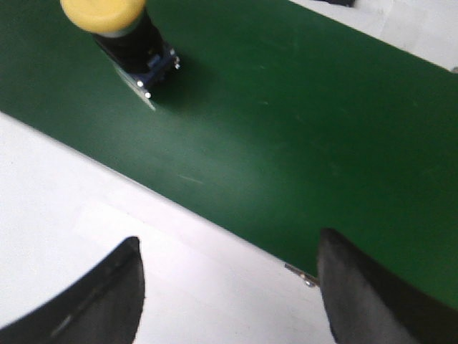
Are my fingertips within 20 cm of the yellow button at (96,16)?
yes
